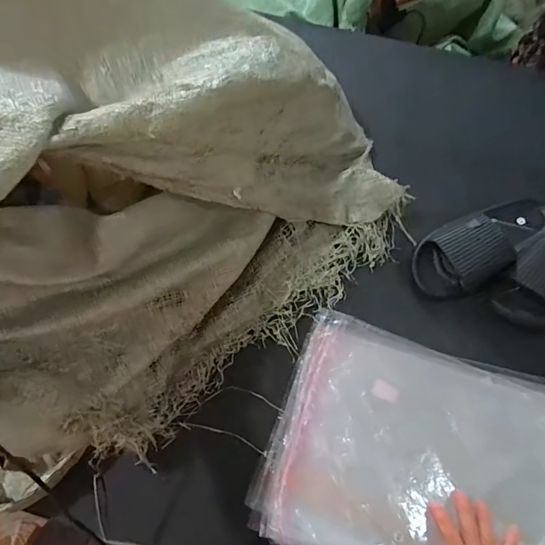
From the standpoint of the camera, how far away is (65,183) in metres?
0.657

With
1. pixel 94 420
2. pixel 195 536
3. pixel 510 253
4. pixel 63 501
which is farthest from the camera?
pixel 510 253

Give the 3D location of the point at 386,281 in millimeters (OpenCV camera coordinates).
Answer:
(184, 17, 676)

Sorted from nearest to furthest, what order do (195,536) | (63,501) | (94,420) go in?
(94,420), (195,536), (63,501)

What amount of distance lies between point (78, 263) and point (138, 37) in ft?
0.896

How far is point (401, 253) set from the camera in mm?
695

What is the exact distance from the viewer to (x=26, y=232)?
41.5 centimetres

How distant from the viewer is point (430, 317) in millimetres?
646

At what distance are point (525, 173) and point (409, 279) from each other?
0.383 meters

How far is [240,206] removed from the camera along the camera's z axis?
0.591m

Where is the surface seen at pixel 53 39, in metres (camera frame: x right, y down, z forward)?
(-0.225, -0.236, 0.436)

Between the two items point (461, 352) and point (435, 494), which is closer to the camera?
point (435, 494)

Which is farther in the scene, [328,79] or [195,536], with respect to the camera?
[328,79]

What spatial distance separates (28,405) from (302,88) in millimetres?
524

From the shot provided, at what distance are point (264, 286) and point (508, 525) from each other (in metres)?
0.465

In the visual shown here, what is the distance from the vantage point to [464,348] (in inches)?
24.37

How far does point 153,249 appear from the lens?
1.797ft

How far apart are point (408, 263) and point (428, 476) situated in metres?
0.324

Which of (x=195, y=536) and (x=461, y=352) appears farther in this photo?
(x=461, y=352)

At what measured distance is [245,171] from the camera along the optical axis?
0.585 metres

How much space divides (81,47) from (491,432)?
69.4 centimetres

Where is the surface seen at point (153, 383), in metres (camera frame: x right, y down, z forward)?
(-0.170, 0.160, 0.565)

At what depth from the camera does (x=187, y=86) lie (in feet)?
1.454
